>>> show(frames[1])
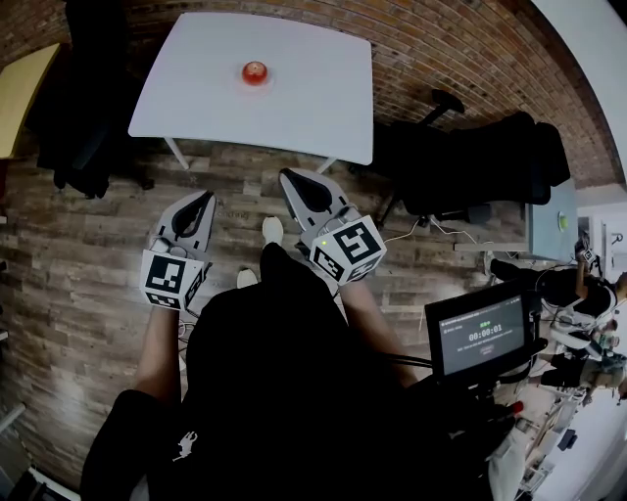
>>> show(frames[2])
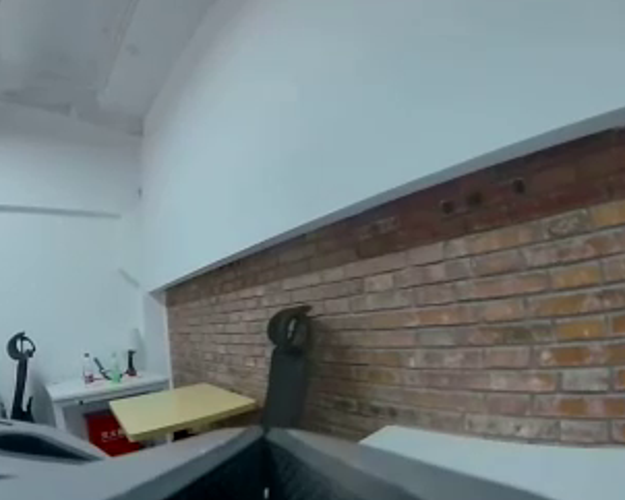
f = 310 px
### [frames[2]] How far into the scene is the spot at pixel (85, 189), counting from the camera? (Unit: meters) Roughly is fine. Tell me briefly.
Approximately 2.1 m.

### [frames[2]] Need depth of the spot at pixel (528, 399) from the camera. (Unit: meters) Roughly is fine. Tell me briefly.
0.6 m from the camera.

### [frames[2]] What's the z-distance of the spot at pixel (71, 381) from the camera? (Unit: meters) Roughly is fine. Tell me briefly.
About 1.6 m from the camera.

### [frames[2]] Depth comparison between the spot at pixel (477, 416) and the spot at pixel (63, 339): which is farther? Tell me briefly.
The spot at pixel (63, 339), it's more distant.

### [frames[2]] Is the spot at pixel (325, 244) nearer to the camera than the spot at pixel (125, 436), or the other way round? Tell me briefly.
Looks like the spot at pixel (325, 244).

